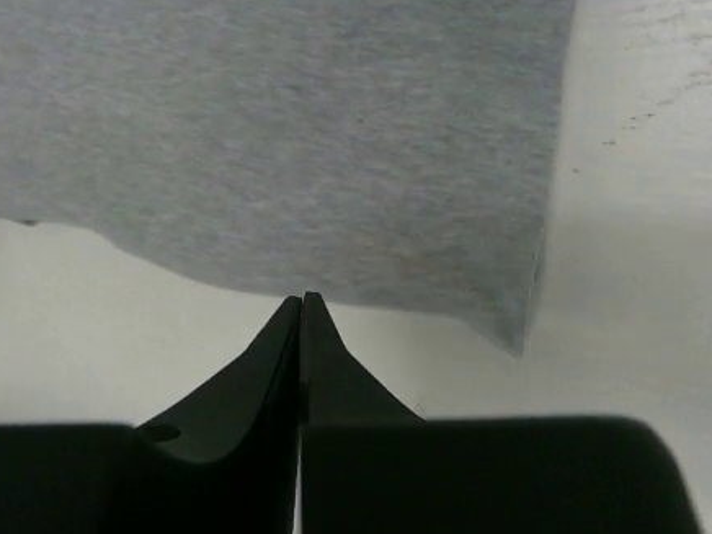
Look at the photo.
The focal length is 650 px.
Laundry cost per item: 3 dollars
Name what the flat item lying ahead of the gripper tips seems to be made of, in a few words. Soft woven or knit fabric
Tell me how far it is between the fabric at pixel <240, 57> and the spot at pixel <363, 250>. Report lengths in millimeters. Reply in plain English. Roughly 87 millimetres.
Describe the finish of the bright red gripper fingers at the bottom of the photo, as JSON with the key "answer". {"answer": "The gripper fingers aren't bright red; they are black, with a dark, plain finish."}
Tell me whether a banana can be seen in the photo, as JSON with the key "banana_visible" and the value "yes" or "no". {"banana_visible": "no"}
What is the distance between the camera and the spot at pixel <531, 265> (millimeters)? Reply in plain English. 200 millimetres.
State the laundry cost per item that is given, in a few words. 3 dollars
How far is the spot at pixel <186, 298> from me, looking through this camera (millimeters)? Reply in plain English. Depth: 271 millimetres.
